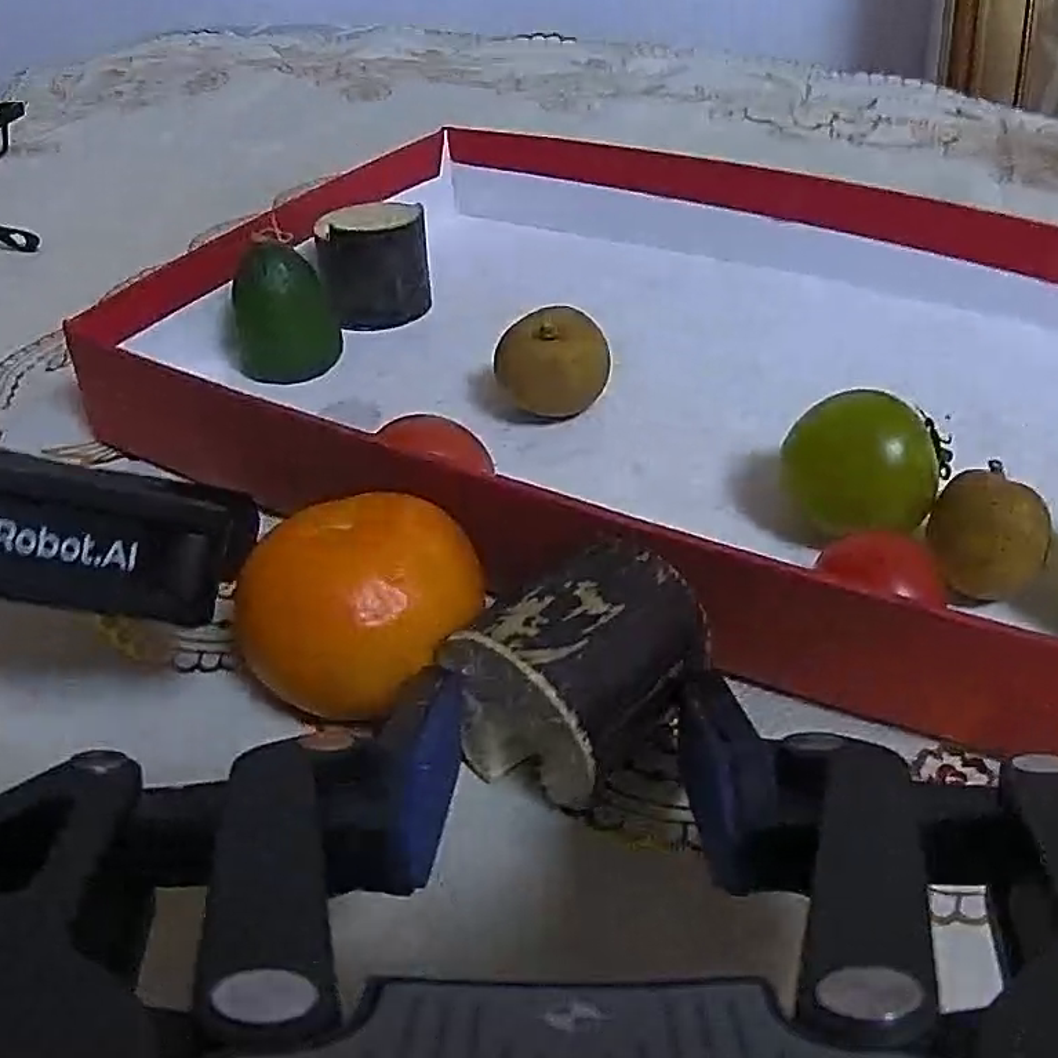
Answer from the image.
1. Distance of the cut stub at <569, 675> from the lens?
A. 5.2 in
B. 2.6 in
A
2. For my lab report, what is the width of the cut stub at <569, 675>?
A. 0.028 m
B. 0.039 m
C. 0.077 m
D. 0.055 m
A
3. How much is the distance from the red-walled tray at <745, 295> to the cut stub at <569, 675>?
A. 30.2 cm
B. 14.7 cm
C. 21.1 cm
C
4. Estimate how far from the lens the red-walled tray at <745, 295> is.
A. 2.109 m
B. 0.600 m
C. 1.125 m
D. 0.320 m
D
